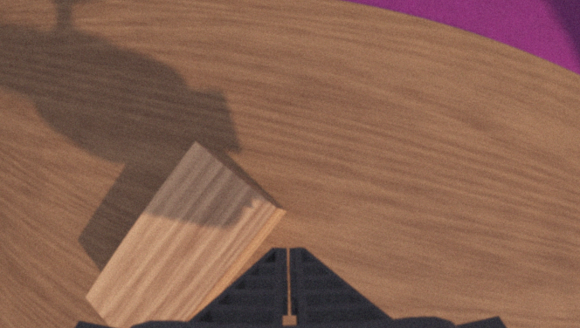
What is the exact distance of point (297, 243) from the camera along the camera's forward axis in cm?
15.7

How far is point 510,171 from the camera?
14.8 centimetres

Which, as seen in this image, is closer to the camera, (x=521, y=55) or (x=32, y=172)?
(x=521, y=55)

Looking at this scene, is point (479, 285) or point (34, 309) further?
point (34, 309)

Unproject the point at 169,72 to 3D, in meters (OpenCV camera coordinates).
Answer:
(-0.072, -0.055, 0.186)

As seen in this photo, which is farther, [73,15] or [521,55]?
[73,15]

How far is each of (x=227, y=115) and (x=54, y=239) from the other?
0.476 feet

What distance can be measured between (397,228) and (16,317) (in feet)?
0.90

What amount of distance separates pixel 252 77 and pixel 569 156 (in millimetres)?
189

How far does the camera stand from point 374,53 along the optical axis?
6.68 inches

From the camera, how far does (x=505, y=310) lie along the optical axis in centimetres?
13.5

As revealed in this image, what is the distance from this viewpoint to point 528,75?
0.508ft

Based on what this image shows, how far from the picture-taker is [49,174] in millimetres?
187

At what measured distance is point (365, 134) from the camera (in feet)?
0.53

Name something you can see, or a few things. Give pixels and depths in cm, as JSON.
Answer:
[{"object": "block", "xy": [185, 243], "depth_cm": 13.7}]

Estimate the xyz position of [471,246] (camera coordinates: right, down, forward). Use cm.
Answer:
(9.0, 4.1, 14.5)

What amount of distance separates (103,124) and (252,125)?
0.328 ft

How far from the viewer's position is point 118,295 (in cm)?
13.7
